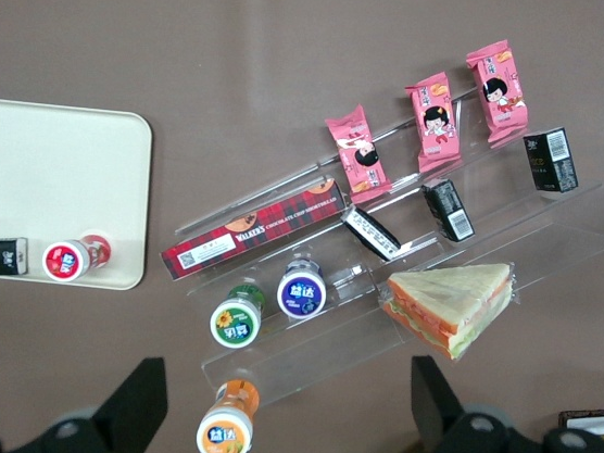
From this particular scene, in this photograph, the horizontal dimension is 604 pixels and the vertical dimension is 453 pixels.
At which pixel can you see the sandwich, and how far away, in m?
(452, 305), 0.405 m

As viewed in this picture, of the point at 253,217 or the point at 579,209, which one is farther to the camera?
the point at 579,209

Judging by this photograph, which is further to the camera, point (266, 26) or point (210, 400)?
point (210, 400)

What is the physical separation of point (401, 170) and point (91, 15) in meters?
0.503

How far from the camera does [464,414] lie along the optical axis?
10.2cm

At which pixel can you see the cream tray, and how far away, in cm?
(32, 163), 63.3 cm

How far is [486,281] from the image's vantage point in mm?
439

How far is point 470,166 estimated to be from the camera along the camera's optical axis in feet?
2.006

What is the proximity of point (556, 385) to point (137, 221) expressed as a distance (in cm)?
70.2

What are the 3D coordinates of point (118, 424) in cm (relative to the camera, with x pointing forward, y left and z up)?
(11.0, 4.7, -5.1)

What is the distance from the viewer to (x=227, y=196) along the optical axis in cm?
63.1

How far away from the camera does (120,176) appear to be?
0.632 meters

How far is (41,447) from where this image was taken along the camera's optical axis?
0.310 feet

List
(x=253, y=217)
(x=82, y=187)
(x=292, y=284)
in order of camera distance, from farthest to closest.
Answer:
(x=82, y=187) → (x=253, y=217) → (x=292, y=284)

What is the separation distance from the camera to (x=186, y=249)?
0.531 meters

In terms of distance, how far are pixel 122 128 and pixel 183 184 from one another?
4.72 inches

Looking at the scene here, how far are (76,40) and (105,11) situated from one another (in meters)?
0.061

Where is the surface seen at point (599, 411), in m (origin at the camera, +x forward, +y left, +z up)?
(0.651, -0.475, -0.296)

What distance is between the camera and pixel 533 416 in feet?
2.154
